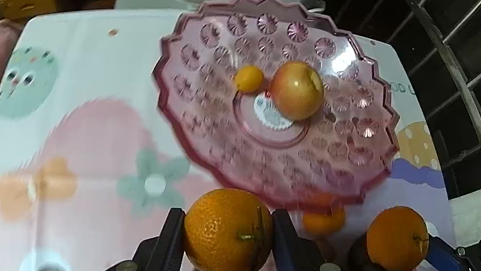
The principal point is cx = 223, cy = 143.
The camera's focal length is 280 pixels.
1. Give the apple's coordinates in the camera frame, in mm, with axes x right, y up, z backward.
(76, 61, -284)
